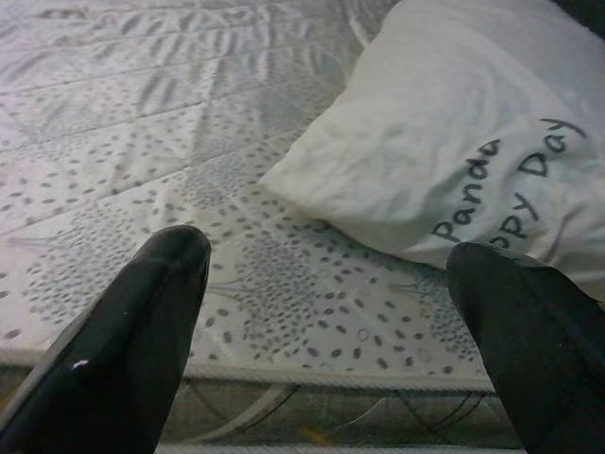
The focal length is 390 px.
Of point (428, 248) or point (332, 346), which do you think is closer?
point (332, 346)

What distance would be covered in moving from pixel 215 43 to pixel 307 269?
44.7 centimetres

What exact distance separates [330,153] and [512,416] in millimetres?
264

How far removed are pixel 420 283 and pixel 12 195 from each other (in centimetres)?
34.9

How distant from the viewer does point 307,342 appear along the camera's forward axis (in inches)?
10.86

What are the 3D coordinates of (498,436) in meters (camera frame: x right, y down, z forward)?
(0.147, 0.162, 0.300)

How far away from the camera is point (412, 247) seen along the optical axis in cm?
32.1

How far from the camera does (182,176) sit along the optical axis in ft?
1.211

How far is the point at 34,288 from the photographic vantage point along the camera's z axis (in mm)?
262

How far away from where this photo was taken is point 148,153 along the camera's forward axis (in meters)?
0.383

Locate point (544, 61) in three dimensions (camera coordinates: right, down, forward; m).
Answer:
(0.216, -0.153, 0.355)

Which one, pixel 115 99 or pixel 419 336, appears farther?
pixel 115 99

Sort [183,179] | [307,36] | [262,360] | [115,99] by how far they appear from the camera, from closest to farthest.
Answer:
[262,360] < [183,179] < [115,99] < [307,36]

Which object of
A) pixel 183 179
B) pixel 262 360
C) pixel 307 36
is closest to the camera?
pixel 262 360

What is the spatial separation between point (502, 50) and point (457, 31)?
2.14 inches

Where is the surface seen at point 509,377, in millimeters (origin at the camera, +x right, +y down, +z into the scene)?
(40, 30, 77)

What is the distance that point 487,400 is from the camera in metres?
0.285

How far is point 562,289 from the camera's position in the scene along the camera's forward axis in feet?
0.227

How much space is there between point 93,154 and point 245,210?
157mm

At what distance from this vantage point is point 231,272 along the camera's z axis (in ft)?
0.991

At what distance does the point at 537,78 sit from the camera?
1.055ft

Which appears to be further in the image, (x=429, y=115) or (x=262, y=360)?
(x=429, y=115)

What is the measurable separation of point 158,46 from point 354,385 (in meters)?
0.528
